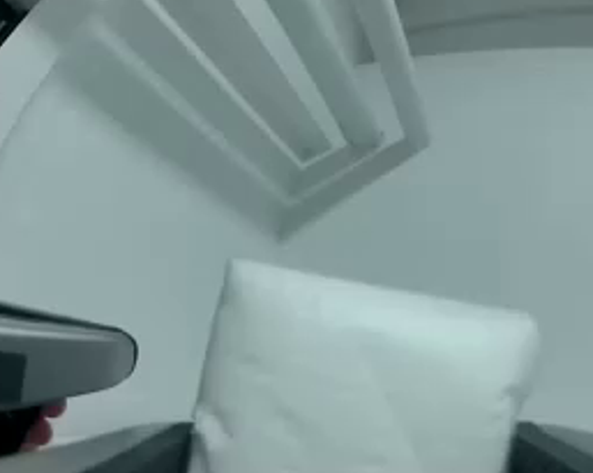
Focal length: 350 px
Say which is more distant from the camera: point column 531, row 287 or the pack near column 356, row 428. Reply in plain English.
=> Point column 531, row 287 is deeper.
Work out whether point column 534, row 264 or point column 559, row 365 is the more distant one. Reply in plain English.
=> Point column 534, row 264 is the farther one.
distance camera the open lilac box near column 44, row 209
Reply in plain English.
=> I can't spot any open lilac box.
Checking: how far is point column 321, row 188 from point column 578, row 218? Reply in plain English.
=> Close to 37 in.
